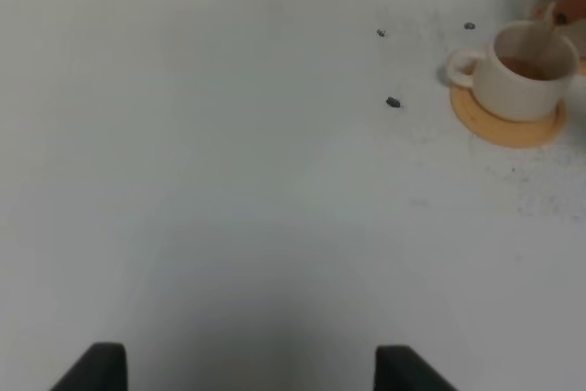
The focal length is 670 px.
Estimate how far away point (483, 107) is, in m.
0.43
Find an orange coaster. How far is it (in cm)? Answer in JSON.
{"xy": [503, 121], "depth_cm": 42.7}
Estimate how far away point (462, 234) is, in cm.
38.8
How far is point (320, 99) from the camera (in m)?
0.43
